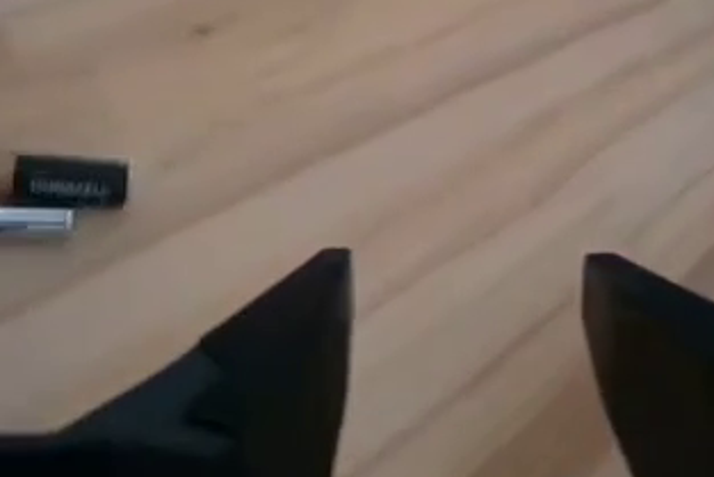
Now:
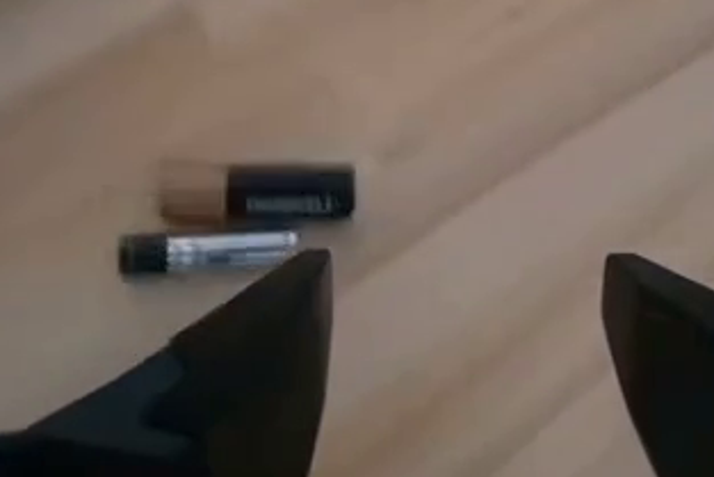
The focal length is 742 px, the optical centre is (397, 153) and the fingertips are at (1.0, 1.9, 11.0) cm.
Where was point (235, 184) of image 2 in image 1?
[21, 168]
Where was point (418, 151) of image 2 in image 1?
[185, 160]
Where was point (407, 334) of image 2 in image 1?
[163, 300]
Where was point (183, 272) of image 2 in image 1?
out of view
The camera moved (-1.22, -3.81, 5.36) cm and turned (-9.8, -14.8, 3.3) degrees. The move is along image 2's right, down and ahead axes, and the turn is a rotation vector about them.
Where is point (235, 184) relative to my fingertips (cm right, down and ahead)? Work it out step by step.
Same point in image 1: (21, 168)
Lens distortion: small
Corrected for the turn = (21, 168) rotated by (9.8, 14.8, -3.3) degrees = (234, 59)
Parallax in y = 59 − 184 = -125 px
Pixels from centre = 59 − 153 = -94 px
Depth = (focal length × move down − pixels from centre × move ahead) / parallax = (742 × (-3.81) − (-94) × 5.36) / (-125) = (-2827.02 − (-503.84)) / (-125) = -2323.18 / (-125) = 18.6 cm
Right of the camera = (x − centre x) × depth / focal length = (235 − 397) × 18.6 / 742 = -4.1 cm
Down from the camera = (y − centre y) × depth / focal length = (184 − 153) × 18.6 / 742 = 0.8 cm
From the fingertips = (right, down, depth) − fingertips = (-4.1, 0.8, 18.6) − (1.0, 1.9, 11.0) = (-5.1, -1.1, 7.6) cm
Is that point where the fingertips would close? no
